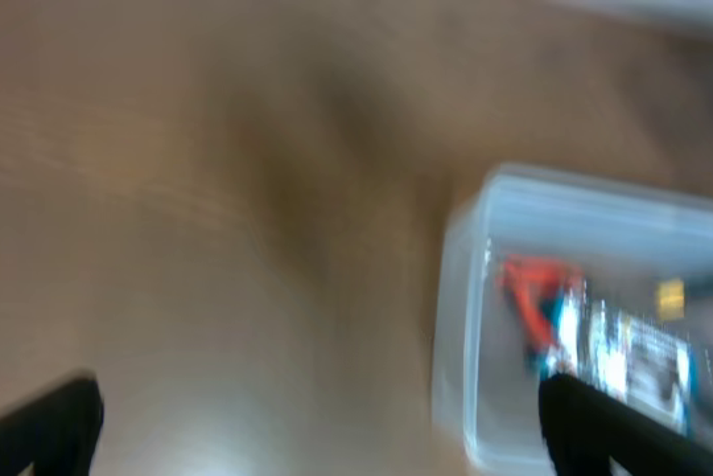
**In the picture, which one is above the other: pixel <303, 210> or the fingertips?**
Pixel <303, 210>.

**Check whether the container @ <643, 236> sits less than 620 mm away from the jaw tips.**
Yes.

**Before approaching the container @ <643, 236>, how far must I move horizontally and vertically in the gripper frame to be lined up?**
Right: 229 mm, down: 65 mm.

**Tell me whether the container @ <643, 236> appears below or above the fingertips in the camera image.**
Above.

